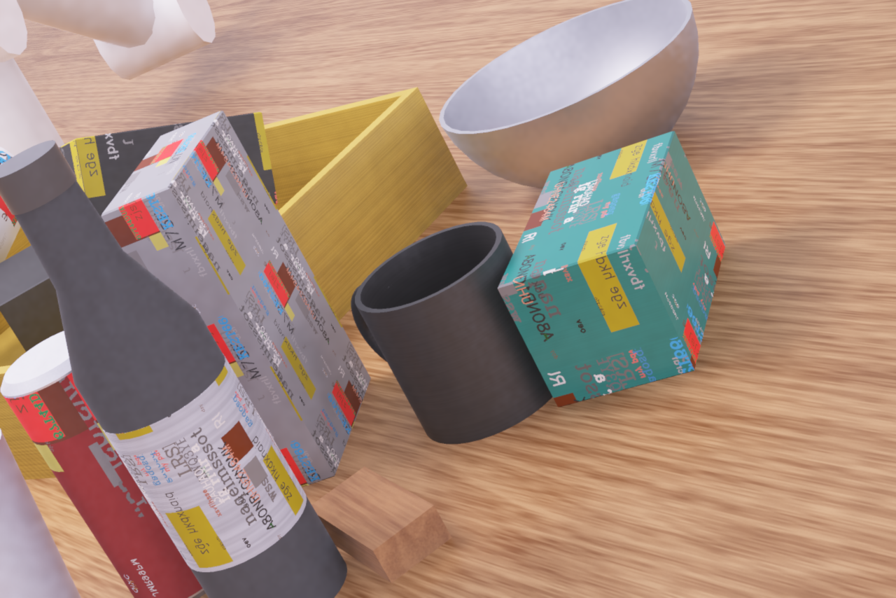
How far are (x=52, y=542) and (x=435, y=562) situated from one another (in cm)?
19.8

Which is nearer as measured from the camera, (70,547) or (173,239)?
(173,239)

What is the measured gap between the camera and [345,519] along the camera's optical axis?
0.80 metres

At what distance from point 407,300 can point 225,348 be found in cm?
9.6

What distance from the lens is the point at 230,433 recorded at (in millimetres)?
749

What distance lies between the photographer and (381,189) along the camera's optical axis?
1.11 m

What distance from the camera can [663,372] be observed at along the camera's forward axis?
81.8 centimetres

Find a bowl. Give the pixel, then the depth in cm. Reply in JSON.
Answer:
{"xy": [571, 76], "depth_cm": 115.6}

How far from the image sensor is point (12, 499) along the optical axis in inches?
32.20

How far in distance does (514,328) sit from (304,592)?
0.528 feet

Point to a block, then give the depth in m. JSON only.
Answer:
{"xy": [381, 524], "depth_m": 0.784}

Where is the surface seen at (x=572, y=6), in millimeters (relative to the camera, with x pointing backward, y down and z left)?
(-1432, -235, -100)

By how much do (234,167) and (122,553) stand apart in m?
0.20

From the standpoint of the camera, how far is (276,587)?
2.521ft

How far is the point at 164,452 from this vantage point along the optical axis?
74.0 cm

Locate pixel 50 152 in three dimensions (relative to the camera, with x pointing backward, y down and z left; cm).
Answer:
(-71.2, -5.9, 15.9)

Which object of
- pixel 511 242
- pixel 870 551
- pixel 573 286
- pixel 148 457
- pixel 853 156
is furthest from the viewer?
pixel 511 242

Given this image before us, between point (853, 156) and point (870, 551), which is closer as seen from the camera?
point (870, 551)

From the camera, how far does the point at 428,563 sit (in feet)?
2.54
